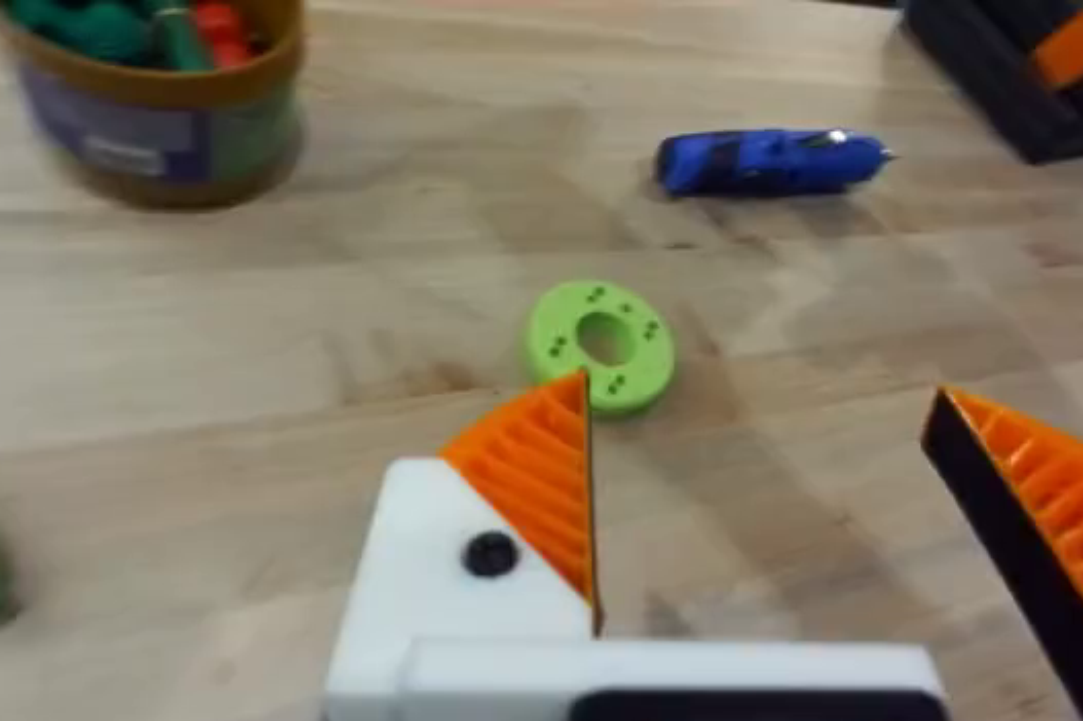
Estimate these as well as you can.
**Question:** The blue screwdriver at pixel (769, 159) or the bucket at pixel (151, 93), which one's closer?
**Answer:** The bucket.

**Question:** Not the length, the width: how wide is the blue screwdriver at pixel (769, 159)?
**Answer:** 4.8 centimeters.

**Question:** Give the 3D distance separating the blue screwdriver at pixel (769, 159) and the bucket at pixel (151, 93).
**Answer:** 39.8 centimeters.

